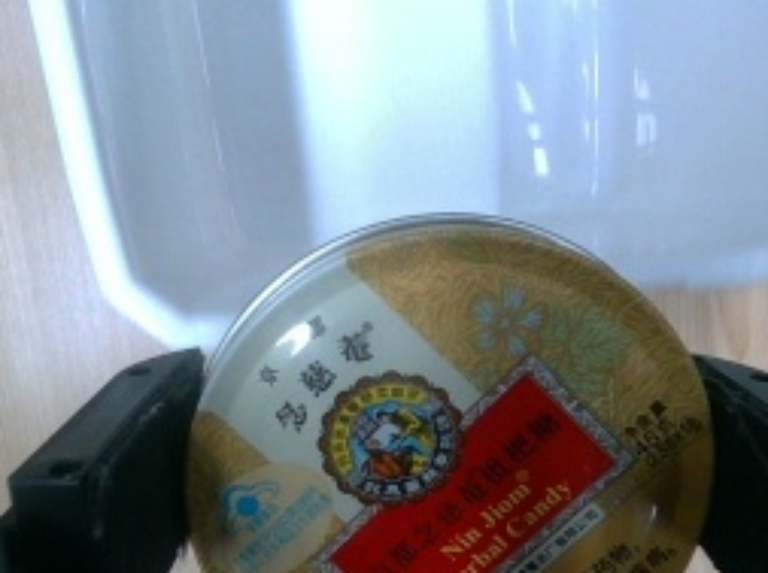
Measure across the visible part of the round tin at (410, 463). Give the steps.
Real size: about 6.6 cm
Opposite edges: (192, 463), (708, 463)
Size in the image = 708 - 192 = 516 px
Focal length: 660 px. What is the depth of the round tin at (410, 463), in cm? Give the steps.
Depth = focal length * real size / size in the image = 660 * 6.6 / 516 = 8.4 cm
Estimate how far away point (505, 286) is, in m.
0.076
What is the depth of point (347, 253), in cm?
7.7
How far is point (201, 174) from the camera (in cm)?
24.9
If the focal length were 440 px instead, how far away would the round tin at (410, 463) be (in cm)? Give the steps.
Depth = focal length * real size / size in the image = 440 * 6.6 / 516 = 5.6 cm
